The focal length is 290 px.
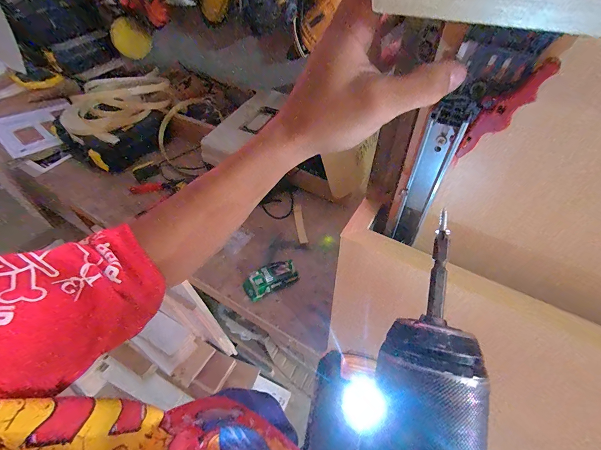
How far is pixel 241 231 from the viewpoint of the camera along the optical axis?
2.459 ft

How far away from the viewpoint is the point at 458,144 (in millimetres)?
201

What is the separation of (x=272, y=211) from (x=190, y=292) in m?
0.572

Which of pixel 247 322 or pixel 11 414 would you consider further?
pixel 247 322

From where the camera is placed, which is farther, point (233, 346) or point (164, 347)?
point (233, 346)

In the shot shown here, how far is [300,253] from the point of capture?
76.0cm

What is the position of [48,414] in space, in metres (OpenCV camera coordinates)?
(-0.187, 0.141, 0.212)

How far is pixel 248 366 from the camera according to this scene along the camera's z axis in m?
1.324

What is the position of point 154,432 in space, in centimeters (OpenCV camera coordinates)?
(-17.9, 25.4, 34.9)

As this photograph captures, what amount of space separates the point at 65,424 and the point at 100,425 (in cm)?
5.1

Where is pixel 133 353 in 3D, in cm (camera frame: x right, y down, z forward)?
(-63.2, 48.6, 108.0)

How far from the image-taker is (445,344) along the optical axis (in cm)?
10.7

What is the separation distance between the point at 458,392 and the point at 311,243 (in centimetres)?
66.8

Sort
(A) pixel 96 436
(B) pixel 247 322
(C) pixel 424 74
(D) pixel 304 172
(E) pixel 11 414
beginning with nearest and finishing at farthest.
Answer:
1. (C) pixel 424 74
2. (E) pixel 11 414
3. (A) pixel 96 436
4. (D) pixel 304 172
5. (B) pixel 247 322

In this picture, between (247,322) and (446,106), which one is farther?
(247,322)

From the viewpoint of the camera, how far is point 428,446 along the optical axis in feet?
0.319

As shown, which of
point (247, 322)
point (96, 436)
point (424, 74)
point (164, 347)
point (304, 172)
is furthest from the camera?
point (164, 347)

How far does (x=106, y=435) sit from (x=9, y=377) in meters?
0.140

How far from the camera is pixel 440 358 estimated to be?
105 mm

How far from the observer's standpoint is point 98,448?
26.9 centimetres

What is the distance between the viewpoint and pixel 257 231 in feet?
2.497

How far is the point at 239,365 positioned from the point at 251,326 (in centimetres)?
42.7

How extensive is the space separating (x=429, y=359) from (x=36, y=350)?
264 mm
